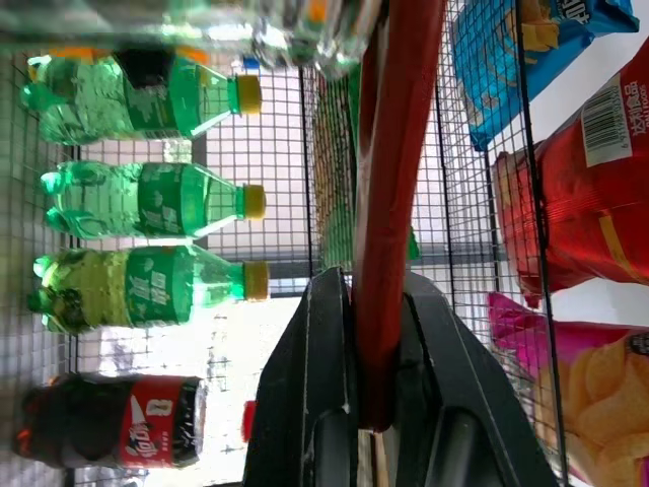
Operator: Now find how far the red handle at pixel 390,203 is from pixel 187,303. Measure in centimetres. Roughly is fine. Digits only.
Robot: 25
Operator: Is it the red handle at pixel 390,203 or pixel 128,197 that's closer to the camera?
Robot: red handle at pixel 390,203
Operator: Does the camera see pixel 632,160 at a greater distance than pixel 187,303? Yes or no?
Robot: no
Operator: Estimate depth: pixel 586,123. Measure in centimetres. Roughly is fine. Digits only.
Robot: 22
Operator: I want the depth gap: how far behind pixel 459,354 is pixel 80,168 (centimetres)? Roughly is fine. Digits only.
Robot: 23
